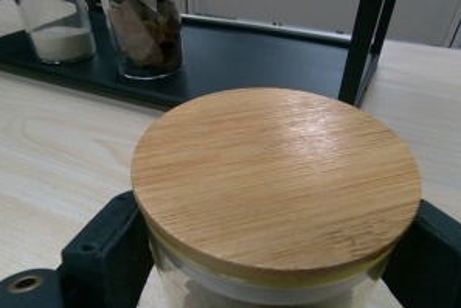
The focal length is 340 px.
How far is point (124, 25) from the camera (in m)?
0.277
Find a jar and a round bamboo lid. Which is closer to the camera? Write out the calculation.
Jar: at (145, 27), depth ≈ 27.6 cm
Round bamboo lid: at (277, 176), depth ≈ 6.6 cm
Comparison: 6.6 < 27.6
Answer: round bamboo lid
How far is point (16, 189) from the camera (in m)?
0.203
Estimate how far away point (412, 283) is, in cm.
7.7
